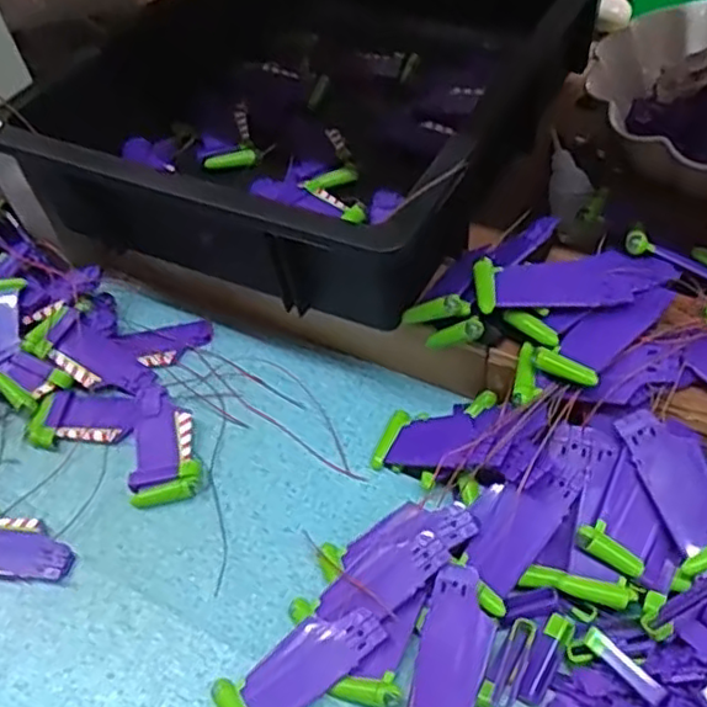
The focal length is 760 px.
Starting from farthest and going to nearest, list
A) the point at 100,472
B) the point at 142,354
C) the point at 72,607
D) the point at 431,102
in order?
the point at 431,102, the point at 142,354, the point at 100,472, the point at 72,607

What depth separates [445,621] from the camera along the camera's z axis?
15.30 inches

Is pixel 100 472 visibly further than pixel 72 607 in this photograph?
Yes

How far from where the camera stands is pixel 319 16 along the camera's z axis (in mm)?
715

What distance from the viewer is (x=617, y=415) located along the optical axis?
40.9 centimetres

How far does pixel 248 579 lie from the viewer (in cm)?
44.4

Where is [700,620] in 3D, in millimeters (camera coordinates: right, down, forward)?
(174, 134, 364)

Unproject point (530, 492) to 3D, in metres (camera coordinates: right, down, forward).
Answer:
(0.096, 0.076, 0.404)

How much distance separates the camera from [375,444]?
49.8cm

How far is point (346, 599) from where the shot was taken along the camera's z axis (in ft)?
1.351

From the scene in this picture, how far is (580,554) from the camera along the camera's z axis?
0.389 metres

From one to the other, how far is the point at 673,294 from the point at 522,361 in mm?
95

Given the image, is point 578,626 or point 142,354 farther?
point 142,354

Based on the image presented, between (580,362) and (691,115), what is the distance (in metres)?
0.243

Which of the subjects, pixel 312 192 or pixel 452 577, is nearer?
pixel 452 577

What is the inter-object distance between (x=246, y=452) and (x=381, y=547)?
12.6 centimetres

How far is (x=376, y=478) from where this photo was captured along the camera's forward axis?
0.478 meters

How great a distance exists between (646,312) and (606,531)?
0.130 m

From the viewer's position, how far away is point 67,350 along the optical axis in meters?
0.554

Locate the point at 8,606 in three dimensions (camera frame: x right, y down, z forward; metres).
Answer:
(-0.202, 0.149, 0.457)

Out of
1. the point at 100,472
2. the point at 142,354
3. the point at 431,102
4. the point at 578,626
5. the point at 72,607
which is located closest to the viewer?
the point at 578,626

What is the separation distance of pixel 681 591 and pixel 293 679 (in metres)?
0.207

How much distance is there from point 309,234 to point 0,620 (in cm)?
28.6
